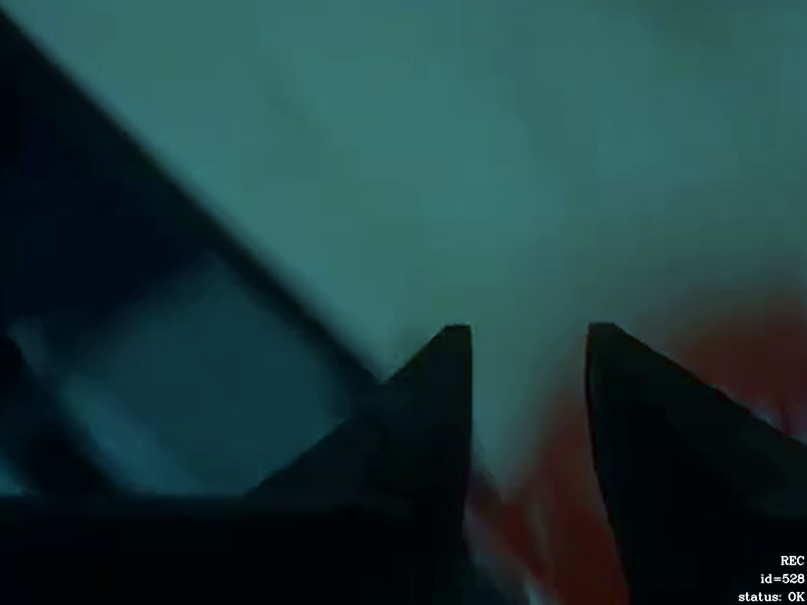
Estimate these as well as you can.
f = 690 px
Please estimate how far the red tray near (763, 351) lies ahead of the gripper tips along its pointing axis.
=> 8 centimeters
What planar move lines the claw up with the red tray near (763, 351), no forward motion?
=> Right by 7 centimeters, down by 5 centimeters
